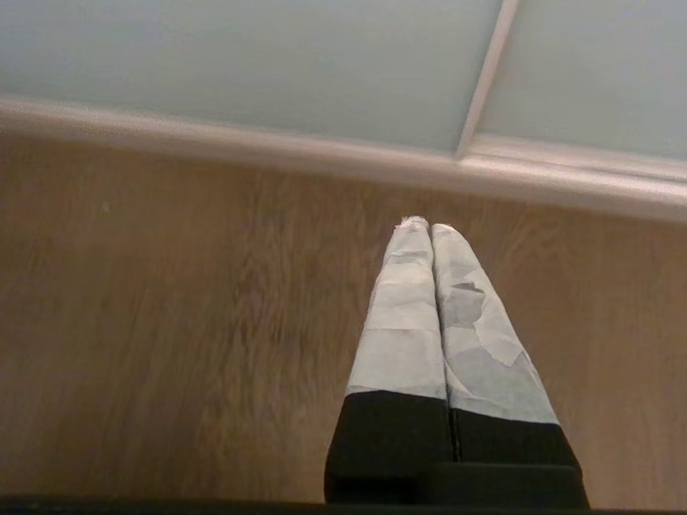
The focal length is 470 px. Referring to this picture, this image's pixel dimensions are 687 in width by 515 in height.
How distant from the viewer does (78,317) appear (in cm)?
71.8

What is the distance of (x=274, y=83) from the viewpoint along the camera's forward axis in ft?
1.966

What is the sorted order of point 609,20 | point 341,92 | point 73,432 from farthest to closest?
point 73,432, point 341,92, point 609,20

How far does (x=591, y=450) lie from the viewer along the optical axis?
628mm

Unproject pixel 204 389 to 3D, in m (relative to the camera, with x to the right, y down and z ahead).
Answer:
(-0.193, 0.185, 0.678)

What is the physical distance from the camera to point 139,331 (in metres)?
0.707

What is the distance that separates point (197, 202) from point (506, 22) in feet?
1.715

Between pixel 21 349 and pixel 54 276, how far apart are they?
0.112 metres

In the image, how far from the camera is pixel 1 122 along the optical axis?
2.635 feet

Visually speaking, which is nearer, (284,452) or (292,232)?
(284,452)

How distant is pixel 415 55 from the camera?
19.75 inches

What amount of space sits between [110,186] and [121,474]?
16.87 inches

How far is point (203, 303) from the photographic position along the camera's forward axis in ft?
2.346

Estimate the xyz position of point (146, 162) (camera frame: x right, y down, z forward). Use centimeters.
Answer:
(-31.6, -15.4, 79.1)

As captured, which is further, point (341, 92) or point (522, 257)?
point (522, 257)

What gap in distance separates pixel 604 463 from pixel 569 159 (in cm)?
42.8

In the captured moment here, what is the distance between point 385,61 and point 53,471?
2.217 ft

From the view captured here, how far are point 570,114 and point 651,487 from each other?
51.9cm

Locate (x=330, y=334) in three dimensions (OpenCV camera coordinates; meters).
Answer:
(-0.017, 0.111, 0.691)

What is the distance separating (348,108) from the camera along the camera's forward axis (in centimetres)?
61.9

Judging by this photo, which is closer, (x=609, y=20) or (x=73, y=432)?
(x=609, y=20)

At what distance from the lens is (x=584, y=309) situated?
2.236ft

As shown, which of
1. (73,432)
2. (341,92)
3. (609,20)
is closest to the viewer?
(609,20)
